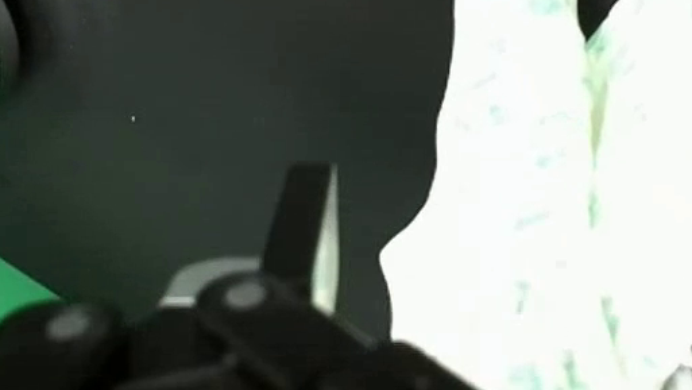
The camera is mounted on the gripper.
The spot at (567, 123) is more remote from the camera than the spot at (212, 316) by 0.15 m.
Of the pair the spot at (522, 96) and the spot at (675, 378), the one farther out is the spot at (522, 96).
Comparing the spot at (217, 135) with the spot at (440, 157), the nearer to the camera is the spot at (440, 157).
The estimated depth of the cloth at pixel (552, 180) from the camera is 0.25 m.
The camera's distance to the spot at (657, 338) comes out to 0.22 m.
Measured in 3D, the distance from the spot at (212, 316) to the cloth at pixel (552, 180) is 0.15 m.
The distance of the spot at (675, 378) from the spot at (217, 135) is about 0.27 m.
